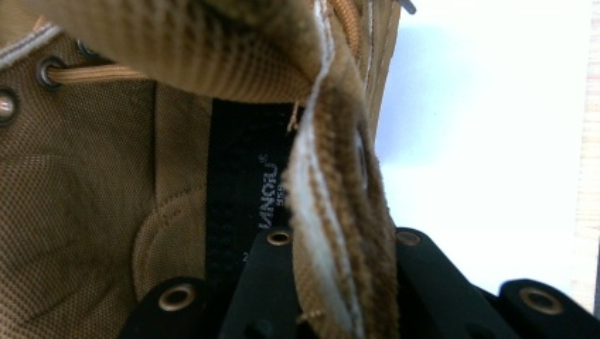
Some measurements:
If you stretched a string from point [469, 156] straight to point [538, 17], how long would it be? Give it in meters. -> 0.159 m
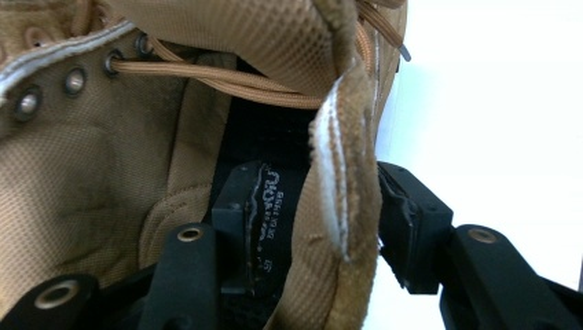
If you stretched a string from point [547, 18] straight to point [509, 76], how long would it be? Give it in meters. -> 0.072 m
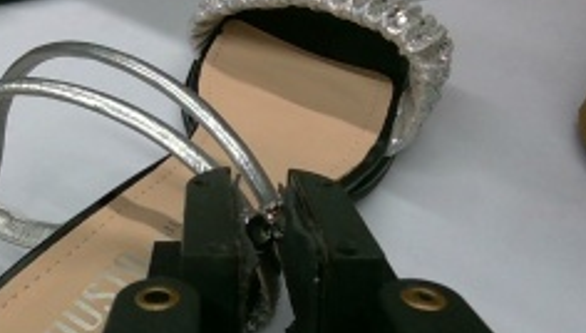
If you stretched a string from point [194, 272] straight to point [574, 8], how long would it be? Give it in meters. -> 0.251 m
